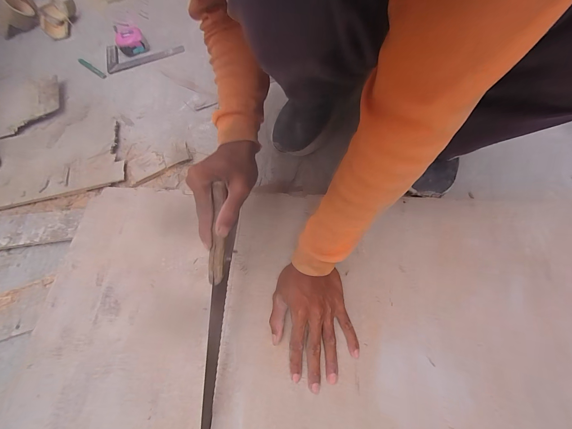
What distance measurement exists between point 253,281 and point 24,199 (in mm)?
558

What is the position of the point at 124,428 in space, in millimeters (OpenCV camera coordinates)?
(-212, 281, 336)

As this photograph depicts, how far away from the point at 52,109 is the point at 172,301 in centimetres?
62.3

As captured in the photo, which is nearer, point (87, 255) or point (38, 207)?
point (87, 255)

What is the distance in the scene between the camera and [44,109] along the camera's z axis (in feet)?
2.10

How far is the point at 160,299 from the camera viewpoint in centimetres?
40.4

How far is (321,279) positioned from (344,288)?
0.157ft

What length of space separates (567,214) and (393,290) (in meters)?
0.33

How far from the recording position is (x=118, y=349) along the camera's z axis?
0.38m

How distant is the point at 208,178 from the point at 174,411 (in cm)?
31.2

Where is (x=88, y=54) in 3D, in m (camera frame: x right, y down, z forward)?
(-0.572, -0.463, 0.741)

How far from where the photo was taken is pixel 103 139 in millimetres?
599

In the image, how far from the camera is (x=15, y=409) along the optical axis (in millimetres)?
348

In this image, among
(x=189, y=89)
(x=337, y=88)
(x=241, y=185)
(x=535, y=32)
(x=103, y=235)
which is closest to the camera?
(x=535, y=32)

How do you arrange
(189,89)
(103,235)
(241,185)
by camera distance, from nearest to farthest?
(241,185) < (103,235) < (189,89)

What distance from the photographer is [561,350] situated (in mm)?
347

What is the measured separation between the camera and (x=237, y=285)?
40.8 cm

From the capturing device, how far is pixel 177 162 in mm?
569

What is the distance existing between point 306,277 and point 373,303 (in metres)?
0.12

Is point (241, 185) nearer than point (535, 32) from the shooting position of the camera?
No

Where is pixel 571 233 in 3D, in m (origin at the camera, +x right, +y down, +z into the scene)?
(0.458, 0.031, 0.411)

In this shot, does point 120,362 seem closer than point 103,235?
Yes

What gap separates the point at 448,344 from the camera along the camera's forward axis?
0.36 m
